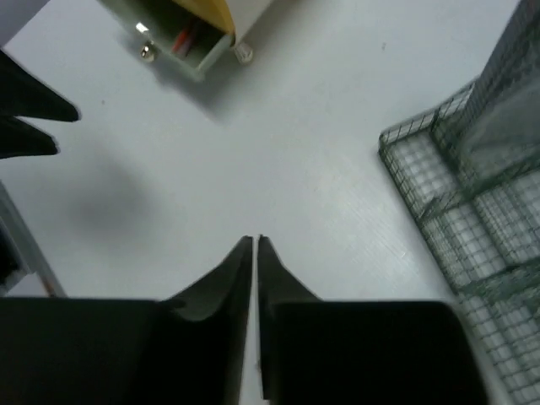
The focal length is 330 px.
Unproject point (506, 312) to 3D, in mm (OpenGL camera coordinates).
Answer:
(236, -105, -326)

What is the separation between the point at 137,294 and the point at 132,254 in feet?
0.177

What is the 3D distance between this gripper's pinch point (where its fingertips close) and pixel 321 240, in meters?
0.245

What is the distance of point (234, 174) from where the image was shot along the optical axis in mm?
427

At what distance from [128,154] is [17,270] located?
23.6 centimetres

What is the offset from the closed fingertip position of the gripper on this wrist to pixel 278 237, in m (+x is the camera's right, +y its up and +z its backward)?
(0.015, -0.019, -0.248)

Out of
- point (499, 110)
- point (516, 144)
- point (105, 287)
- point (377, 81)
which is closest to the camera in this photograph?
point (499, 110)

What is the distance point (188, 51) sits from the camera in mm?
435

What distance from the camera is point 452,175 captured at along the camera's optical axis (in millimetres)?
362

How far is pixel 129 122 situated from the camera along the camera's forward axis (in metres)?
0.484

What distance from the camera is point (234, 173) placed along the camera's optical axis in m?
0.427

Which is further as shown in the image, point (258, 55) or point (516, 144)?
point (258, 55)

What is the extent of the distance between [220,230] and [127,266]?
0.452 feet

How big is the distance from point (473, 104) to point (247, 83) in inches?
10.97

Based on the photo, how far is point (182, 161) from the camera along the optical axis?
1.472 ft

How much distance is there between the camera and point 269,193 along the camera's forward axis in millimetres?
411

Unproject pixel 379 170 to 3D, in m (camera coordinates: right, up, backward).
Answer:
(0.127, 0.044, -0.385)

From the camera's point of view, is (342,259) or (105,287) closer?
(342,259)

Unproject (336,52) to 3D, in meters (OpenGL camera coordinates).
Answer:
(0.086, 0.201, -0.427)

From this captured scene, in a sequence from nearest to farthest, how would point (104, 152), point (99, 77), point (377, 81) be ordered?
point (377, 81)
point (104, 152)
point (99, 77)

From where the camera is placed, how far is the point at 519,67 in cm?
21.5

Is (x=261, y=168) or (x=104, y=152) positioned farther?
(x=104, y=152)

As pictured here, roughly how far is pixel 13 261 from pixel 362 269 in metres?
0.496

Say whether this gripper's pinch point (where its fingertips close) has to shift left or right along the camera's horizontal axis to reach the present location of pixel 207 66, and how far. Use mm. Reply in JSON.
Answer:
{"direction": "left", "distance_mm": 65}

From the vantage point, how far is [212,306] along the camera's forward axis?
0.240ft

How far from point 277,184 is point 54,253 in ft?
1.108

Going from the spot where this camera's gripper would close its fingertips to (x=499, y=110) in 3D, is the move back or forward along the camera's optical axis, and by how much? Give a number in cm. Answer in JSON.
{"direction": "forward", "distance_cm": 10.8}
